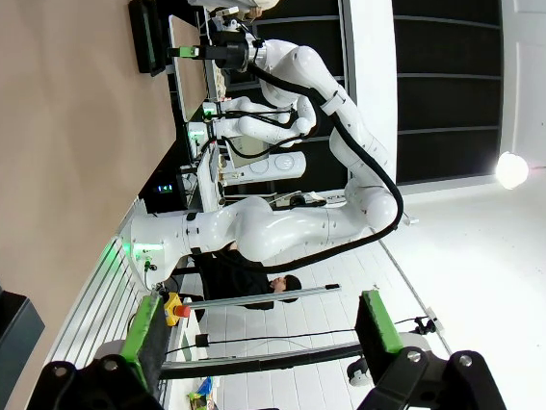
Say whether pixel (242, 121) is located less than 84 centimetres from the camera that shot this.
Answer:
No.
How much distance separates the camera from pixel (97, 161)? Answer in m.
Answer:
0.446 metres.
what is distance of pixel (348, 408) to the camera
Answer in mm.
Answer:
2249 millimetres.
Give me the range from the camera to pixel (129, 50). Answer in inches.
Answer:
23.8 inches.
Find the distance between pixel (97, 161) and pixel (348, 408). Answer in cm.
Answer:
252.8 centimetres.
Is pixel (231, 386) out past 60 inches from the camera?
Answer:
Yes.
